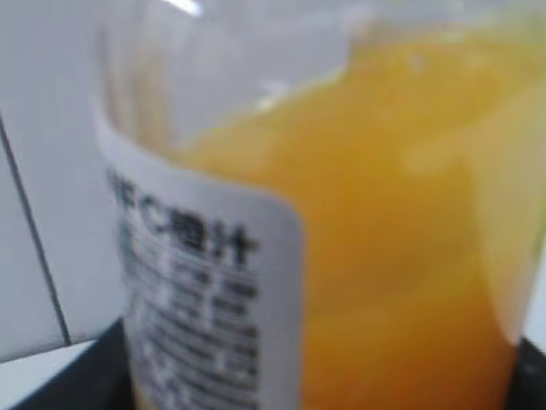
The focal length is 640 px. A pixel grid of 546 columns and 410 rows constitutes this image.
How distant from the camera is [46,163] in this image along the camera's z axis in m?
0.35

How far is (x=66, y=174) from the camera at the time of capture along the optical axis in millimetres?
354

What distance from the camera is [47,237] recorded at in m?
0.37

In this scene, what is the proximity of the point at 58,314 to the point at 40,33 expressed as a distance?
16.5cm

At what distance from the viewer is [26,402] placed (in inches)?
3.34

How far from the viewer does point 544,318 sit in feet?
1.19

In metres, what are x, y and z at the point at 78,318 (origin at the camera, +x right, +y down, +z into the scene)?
(-0.116, 0.067, 0.395)

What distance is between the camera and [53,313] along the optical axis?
388mm

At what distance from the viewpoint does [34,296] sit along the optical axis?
1.244 feet

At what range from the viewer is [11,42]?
0.32 m

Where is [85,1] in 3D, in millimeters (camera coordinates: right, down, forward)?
(-92, -100, 317)

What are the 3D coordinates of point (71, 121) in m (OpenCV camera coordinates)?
(-0.105, -0.044, 0.342)

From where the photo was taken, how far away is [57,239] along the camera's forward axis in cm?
36.9

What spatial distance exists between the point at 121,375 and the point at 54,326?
0.32m
